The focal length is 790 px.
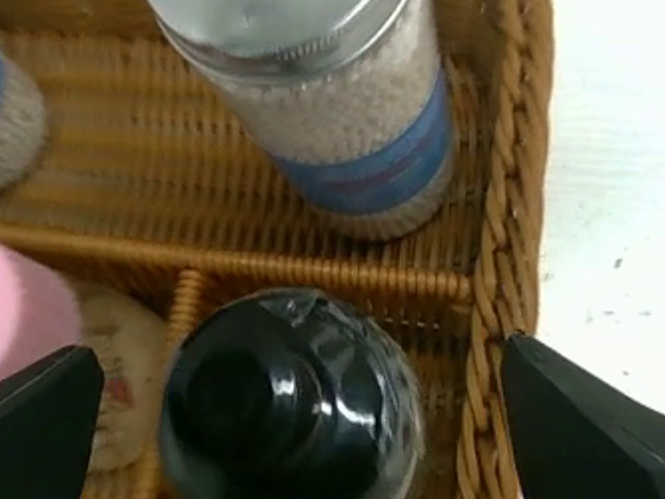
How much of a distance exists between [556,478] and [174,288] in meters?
0.173

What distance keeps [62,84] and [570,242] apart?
0.220m

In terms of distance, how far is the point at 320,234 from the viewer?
0.985 feet

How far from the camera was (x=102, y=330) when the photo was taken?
0.290 metres

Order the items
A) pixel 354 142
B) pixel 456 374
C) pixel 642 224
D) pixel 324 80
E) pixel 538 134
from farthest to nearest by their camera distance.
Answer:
1. pixel 642 224
2. pixel 456 374
3. pixel 538 134
4. pixel 354 142
5. pixel 324 80

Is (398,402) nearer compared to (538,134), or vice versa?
(398,402)

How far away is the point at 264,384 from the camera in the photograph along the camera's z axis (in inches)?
6.04

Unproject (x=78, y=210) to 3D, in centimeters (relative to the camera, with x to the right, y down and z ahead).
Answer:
(-10.4, -1.6, 31.9)

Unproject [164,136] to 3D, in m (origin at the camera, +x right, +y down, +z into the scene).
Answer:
(-0.069, -0.046, 0.324)

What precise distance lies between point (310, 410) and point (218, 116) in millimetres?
192

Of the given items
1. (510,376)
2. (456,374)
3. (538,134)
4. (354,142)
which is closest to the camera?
(510,376)

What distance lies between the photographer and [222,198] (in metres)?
0.313

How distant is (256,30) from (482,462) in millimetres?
130

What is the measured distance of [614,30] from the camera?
0.319 m

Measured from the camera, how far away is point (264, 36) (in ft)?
0.507

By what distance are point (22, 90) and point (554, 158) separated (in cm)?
21.1

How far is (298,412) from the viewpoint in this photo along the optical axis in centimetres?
15.5

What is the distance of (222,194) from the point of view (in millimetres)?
313

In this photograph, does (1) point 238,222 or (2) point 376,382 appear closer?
(2) point 376,382

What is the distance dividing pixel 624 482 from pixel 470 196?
0.212 metres

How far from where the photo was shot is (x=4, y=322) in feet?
0.615

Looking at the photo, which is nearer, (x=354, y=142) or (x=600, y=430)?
(x=600, y=430)

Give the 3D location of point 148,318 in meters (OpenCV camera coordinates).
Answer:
(-0.068, 0.025, 0.288)
